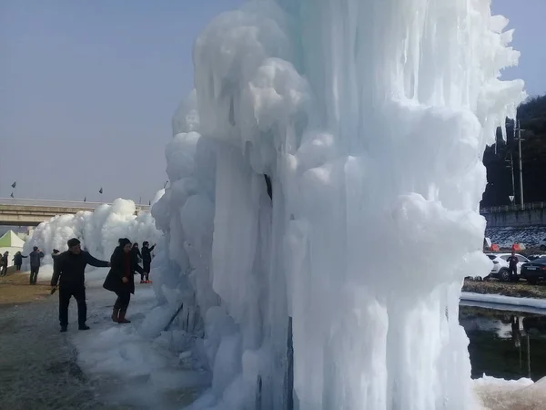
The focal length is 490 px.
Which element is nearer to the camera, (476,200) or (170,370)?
(476,200)

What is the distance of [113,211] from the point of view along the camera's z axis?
2967 centimetres

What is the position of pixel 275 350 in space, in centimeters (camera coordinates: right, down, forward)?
(2, 148, 495)

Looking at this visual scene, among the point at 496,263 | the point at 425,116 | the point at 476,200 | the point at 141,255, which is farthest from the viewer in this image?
the point at 496,263

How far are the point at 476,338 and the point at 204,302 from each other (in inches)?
239

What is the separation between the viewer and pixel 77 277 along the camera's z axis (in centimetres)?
877

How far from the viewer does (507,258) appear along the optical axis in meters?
21.5

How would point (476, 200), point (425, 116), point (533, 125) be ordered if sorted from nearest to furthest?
point (425, 116)
point (476, 200)
point (533, 125)

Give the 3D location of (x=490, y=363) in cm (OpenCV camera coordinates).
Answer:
(362, 264, 812)

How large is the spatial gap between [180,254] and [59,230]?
2699cm

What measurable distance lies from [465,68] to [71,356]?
260 inches

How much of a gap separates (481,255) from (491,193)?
61354 millimetres

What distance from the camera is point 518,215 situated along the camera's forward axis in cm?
4462

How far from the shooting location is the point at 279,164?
15.7ft

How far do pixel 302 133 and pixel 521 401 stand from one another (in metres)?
3.91

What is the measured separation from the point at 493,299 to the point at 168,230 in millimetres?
11087

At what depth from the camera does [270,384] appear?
494cm

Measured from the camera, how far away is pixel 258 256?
217 inches

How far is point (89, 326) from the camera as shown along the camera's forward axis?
9516mm

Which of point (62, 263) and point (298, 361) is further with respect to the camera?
point (62, 263)

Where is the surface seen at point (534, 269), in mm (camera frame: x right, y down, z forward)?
(9914, 2431, 18438)

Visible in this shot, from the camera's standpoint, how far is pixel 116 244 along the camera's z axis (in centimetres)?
2866

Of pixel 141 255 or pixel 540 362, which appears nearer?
pixel 540 362
